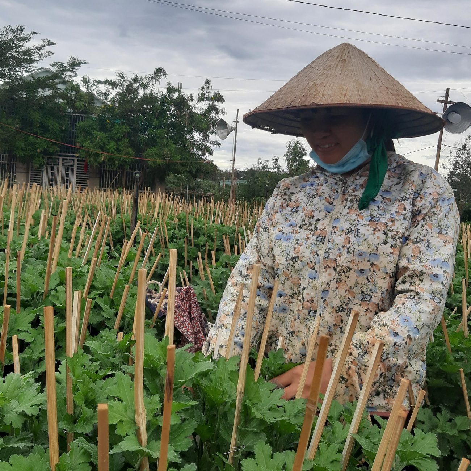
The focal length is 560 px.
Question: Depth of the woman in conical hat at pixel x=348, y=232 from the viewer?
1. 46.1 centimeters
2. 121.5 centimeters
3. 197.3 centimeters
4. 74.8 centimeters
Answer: 2

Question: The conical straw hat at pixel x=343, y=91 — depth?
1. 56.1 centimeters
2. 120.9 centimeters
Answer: 2

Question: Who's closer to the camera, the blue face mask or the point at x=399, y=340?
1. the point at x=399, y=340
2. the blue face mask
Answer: 1

